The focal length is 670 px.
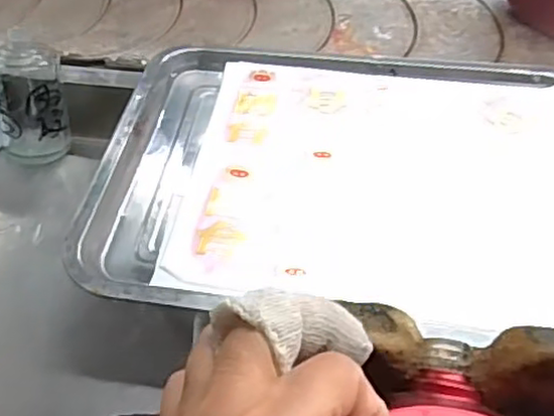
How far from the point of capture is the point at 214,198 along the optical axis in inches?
18.06

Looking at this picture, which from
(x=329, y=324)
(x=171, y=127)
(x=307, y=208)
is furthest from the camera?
(x=171, y=127)

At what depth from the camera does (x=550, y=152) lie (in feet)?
1.568

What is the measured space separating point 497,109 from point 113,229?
0.975ft

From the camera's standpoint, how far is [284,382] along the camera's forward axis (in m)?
0.225

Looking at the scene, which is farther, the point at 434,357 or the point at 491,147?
the point at 491,147

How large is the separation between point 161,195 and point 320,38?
0.252m

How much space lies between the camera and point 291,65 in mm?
545

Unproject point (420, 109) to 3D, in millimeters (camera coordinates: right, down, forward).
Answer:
(109, -76, 518)

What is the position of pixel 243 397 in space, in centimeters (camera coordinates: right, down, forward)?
(-1.1, 5.9, 21.9)

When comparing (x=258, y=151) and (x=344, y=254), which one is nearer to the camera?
(x=344, y=254)

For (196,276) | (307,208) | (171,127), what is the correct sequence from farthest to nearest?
(171,127)
(307,208)
(196,276)

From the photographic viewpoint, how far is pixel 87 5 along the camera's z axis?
2.165 feet

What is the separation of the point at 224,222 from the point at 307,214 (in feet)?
0.184

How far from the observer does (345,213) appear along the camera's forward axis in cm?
45.5

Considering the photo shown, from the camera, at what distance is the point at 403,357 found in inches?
11.64

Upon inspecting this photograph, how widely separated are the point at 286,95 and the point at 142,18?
211mm

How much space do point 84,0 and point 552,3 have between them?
448mm

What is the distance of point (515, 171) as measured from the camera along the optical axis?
0.474 meters

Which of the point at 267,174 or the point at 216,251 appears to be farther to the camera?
the point at 267,174

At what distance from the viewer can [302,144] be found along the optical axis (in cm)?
49.4

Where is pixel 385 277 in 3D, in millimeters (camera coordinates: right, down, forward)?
(65, 41, 419)

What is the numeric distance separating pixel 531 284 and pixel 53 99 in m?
0.378
